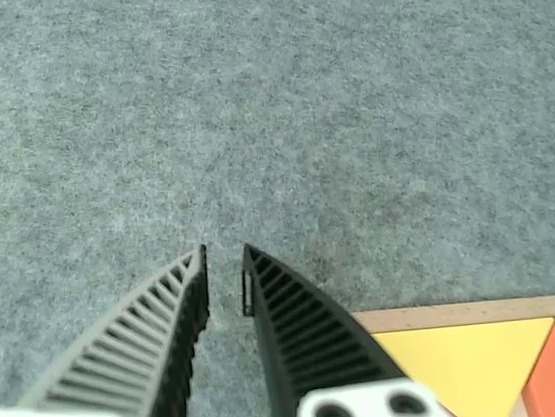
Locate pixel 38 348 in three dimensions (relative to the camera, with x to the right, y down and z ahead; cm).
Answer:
(-9.8, 5.7, 18.9)

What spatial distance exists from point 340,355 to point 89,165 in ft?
0.582

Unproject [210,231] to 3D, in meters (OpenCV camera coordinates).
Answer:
(-0.032, 0.011, 0.222)

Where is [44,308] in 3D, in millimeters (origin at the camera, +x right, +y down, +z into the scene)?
(-99, 42, 195)

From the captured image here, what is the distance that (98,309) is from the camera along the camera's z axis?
0.653 ft

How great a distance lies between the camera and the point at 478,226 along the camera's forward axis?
0.252 metres

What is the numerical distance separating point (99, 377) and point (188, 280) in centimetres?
3.3

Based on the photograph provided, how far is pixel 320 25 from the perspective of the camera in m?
0.291

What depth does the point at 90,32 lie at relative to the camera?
10.16 inches

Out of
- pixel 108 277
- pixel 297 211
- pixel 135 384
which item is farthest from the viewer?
pixel 297 211

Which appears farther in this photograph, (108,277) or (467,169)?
(467,169)

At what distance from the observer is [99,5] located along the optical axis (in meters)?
0.267

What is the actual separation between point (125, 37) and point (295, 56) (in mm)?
99

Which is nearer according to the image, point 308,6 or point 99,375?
point 99,375

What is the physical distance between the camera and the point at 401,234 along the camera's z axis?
241mm

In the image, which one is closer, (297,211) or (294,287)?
(294,287)

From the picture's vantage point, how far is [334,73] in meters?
0.277

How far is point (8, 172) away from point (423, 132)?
21.9cm

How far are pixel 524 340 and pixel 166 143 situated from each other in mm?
195

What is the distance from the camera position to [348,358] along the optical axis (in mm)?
89

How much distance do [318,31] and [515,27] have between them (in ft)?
0.459

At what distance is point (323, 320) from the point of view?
100 millimetres

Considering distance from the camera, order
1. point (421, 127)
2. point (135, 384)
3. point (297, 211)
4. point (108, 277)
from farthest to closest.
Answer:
point (421, 127), point (297, 211), point (108, 277), point (135, 384)
